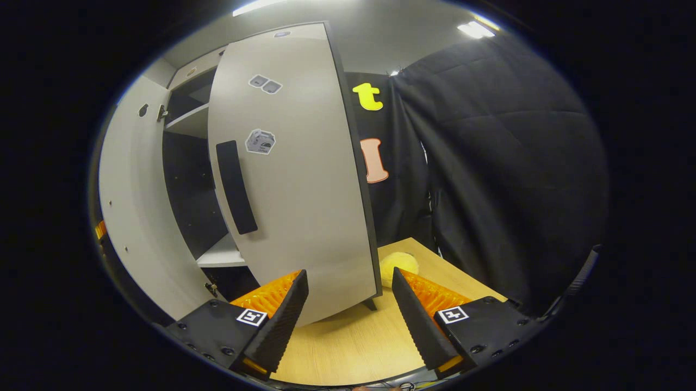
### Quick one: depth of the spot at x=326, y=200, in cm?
About 29.5 centimeters.

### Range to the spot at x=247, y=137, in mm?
About 223 millimeters.

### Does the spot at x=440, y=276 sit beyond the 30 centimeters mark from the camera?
Yes.

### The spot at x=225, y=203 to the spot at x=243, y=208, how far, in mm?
About 32 millimeters.

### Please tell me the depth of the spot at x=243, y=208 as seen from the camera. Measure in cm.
About 22.8 centimeters.

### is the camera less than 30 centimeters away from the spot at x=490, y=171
No.

